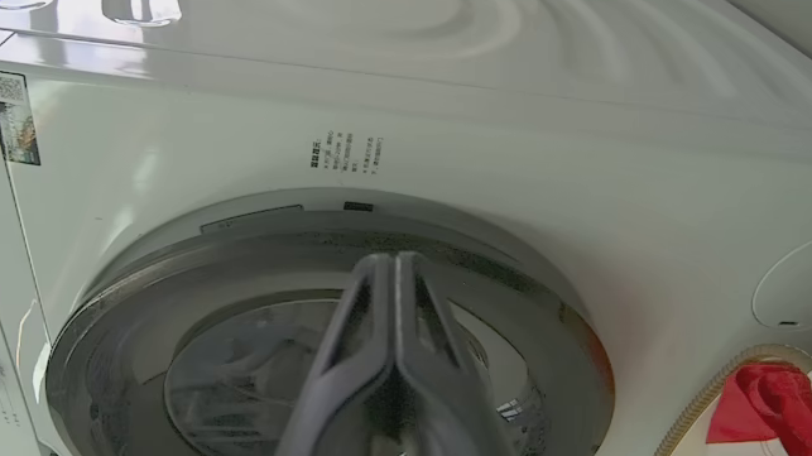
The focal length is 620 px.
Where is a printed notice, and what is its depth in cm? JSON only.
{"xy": [344, 152], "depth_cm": 40.4}
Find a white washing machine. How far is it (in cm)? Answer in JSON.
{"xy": [169, 105], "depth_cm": 39.0}
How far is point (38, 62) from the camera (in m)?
0.390
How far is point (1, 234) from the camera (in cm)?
45.7
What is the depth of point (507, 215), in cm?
43.2
